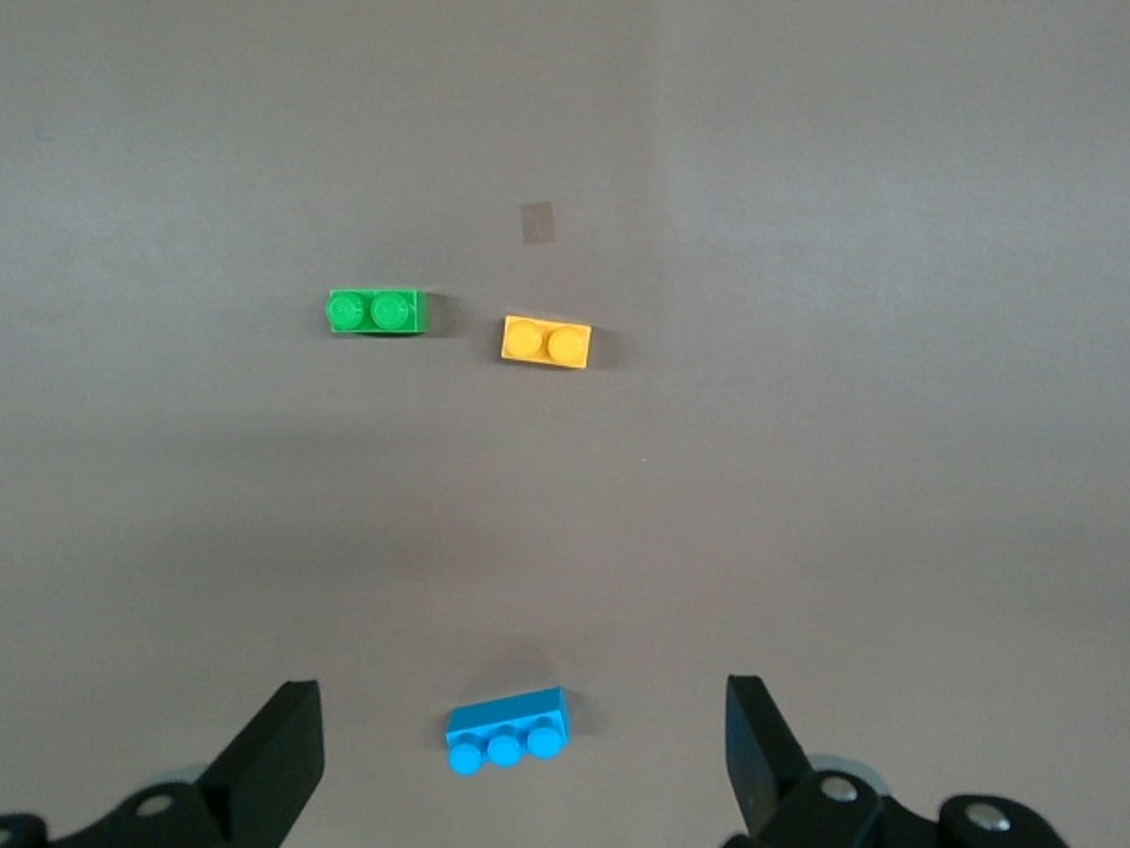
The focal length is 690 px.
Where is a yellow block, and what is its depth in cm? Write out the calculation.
Position in the image: (532, 340)
Edge pixels: (503, 336), (589, 348)
Apparent size = √((589 − 503)² + (348 − 336)²) = 87 px
True size ≈ 6.1 cm
Depth = focal length × true size ÷ apparent size = 690 × 6.1 ÷ 87 = 48.4 cm
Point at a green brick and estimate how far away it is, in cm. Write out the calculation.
Position in the image: (355, 310)
Edge pixels: (325, 311), (426, 311)
Apparent size = 426 − 325 = 101 px
True size ≈ 7.0 cm
Depth = focal length × true size ÷ apparent size = 690 × 7.0 ÷ 101 = 47.8 cm
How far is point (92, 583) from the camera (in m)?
0.559
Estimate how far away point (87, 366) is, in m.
0.532
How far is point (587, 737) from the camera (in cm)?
58.4
